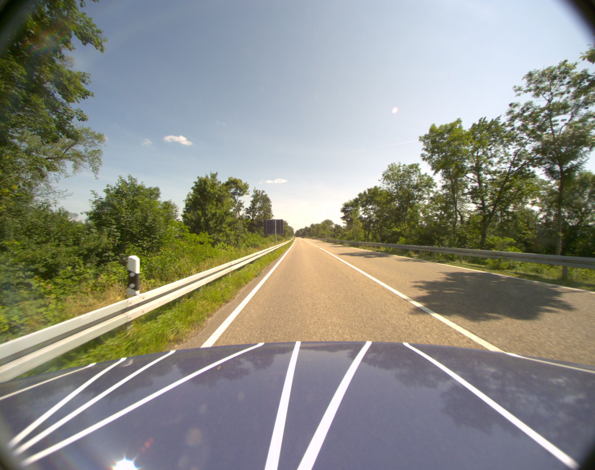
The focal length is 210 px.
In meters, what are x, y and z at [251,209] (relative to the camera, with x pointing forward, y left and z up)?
(43.10, 9.63, 5.67)

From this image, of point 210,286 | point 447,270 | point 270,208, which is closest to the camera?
point 210,286

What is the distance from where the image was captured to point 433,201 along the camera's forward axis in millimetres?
26899

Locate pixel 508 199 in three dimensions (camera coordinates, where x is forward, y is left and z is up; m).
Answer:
(17.11, -17.20, 3.07)

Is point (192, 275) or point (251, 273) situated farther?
point (251, 273)

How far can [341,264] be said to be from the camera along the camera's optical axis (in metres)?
12.0

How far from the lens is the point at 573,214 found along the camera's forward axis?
22118 millimetres

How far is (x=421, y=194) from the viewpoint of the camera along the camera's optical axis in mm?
30119

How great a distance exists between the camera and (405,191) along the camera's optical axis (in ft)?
105

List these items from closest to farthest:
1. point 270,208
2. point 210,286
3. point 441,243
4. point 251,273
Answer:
point 210,286
point 251,273
point 441,243
point 270,208

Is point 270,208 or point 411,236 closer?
point 411,236

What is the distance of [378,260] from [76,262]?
47.1 feet

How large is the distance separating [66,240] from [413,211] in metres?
30.1

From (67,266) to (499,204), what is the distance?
31.4 m

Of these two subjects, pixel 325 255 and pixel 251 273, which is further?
pixel 325 255

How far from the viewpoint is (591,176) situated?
2257 cm

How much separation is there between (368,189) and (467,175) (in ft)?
86.5

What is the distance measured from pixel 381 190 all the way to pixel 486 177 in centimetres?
1989

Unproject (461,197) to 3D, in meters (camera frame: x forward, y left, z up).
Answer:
(21.72, -16.98, 4.15)

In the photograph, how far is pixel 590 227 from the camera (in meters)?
21.7

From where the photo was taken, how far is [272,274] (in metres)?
9.29

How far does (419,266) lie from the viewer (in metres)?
10.6

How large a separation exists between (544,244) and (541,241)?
258 cm
